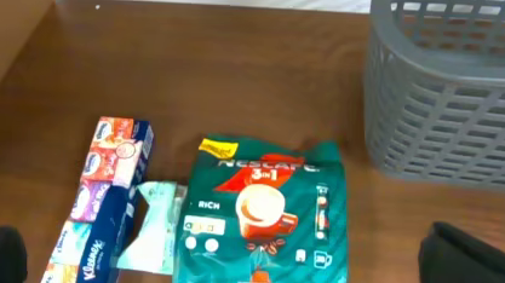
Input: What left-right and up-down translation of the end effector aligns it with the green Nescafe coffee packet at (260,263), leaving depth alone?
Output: 0.033 metres right, 0.278 metres down
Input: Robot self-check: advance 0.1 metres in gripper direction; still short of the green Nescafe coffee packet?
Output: Yes
